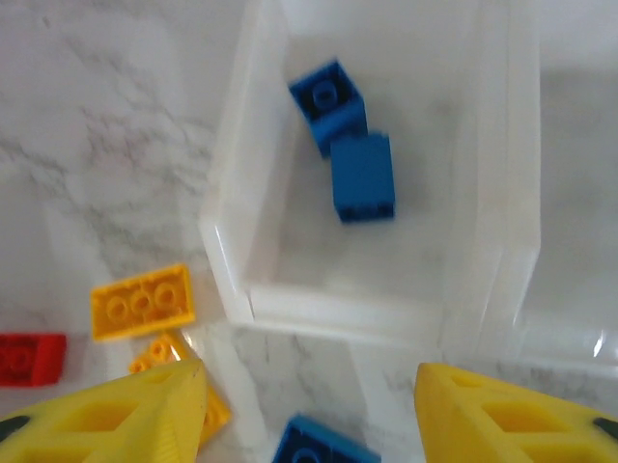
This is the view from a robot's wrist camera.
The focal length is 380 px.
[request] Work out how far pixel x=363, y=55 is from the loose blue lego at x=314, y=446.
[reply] 23.4 centimetres
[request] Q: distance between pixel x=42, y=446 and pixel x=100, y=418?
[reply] 1.4 centimetres
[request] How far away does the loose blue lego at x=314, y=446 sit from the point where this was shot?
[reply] 18.2 centimetres
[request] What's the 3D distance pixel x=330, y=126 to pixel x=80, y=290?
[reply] 20.0 centimetres
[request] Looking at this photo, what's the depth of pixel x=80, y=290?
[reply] 25.7 centimetres
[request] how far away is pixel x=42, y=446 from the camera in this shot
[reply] 5.8 centimetres
